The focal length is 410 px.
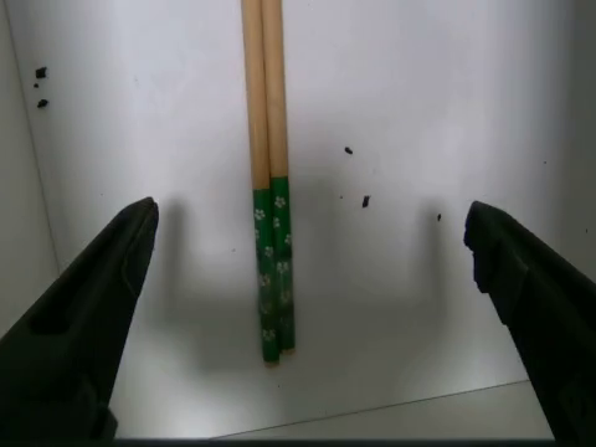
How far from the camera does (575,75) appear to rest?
16.6 centimetres

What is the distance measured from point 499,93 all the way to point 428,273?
3.06 inches

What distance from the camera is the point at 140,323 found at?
165mm

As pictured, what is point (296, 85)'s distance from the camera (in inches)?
5.97

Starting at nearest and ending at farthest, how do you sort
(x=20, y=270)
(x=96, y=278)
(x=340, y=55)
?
(x=96, y=278)
(x=20, y=270)
(x=340, y=55)

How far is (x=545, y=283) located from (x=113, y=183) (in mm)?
145

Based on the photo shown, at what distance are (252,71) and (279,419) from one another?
0.145 metres

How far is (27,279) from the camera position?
0.416 ft

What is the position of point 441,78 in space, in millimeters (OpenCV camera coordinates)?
(55, -56, 159)

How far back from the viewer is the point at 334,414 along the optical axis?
0.180 metres

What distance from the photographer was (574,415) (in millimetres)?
77

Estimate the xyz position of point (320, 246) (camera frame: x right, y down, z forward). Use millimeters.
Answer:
(9, 10, 164)

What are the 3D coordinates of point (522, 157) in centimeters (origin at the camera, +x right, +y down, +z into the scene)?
(9.2, -2.7, 16.9)

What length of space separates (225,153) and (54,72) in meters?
0.069

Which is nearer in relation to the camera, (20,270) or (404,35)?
(20,270)

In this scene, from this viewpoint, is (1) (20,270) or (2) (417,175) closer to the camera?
(1) (20,270)

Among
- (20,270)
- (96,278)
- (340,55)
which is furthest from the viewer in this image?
(340,55)

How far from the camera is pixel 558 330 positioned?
0.266 ft

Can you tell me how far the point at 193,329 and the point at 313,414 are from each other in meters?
0.066

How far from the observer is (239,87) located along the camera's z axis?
15.0cm

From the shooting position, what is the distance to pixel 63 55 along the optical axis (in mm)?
146

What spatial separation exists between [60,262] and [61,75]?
71 mm

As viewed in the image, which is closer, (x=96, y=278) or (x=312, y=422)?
(x=96, y=278)
